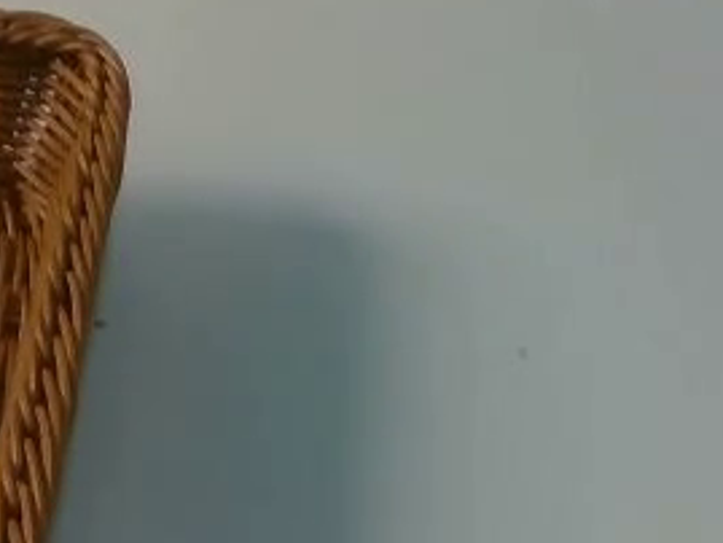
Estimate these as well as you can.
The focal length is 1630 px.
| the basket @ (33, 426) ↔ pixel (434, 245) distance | 0.19 meters |
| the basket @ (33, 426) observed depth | 0.43 meters |
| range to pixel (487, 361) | 0.54 meters |
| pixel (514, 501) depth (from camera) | 0.50 meters |
